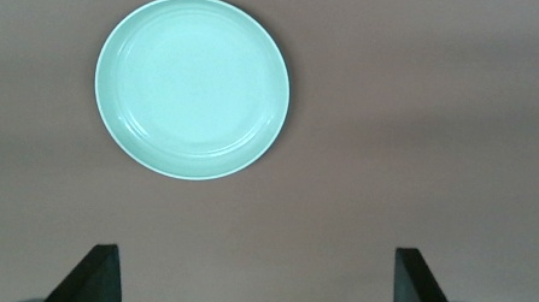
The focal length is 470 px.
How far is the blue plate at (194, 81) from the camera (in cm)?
48.5
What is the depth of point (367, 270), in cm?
57.7
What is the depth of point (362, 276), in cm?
57.9
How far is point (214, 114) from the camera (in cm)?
51.0
